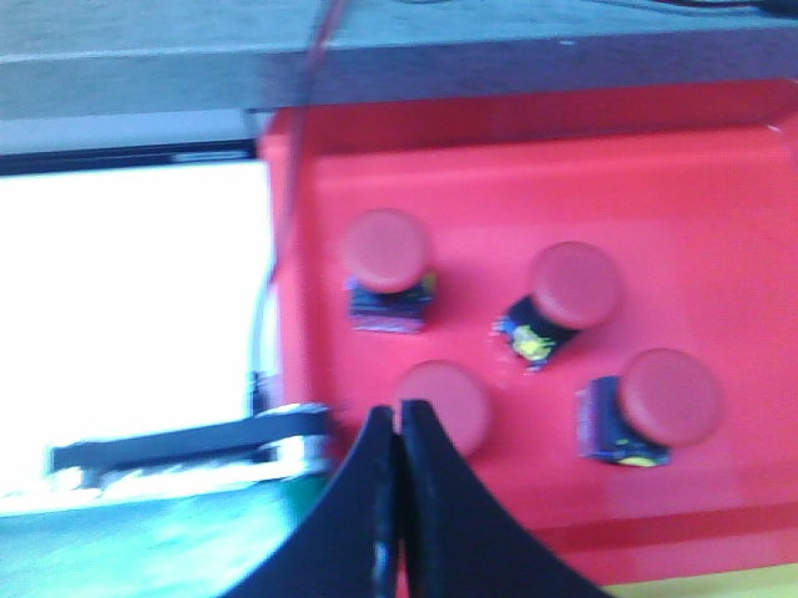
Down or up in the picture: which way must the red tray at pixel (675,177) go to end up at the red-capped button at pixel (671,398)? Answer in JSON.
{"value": "down"}
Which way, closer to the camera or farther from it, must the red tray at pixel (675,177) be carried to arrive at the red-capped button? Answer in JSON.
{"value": "closer"}
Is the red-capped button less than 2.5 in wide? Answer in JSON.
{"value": true}
